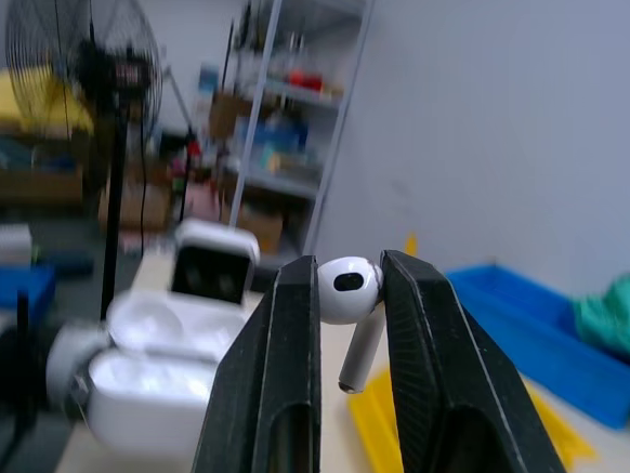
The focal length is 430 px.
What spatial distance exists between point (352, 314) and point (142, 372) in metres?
0.103

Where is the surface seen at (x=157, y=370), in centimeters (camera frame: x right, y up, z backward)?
(-6.0, -5.1, -16.3)

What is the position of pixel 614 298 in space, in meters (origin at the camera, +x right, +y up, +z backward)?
(0.473, -0.098, -0.663)

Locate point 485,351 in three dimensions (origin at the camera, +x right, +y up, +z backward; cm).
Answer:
(2.6, -1.7, -6.4)

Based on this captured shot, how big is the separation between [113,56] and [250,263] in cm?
107.0

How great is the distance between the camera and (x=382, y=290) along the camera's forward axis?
97mm

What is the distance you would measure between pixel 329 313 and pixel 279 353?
33 millimetres

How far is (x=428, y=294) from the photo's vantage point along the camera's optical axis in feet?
0.243

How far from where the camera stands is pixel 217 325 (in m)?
0.207

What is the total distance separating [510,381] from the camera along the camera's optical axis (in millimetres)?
61

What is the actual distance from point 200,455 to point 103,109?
1246 mm

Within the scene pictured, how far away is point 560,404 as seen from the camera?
0.589 meters

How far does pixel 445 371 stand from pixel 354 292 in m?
0.037

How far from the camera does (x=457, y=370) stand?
0.061 metres

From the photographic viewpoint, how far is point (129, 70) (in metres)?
1.099

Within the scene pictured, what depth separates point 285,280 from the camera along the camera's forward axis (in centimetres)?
8.1

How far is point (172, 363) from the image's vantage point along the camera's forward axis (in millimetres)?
171
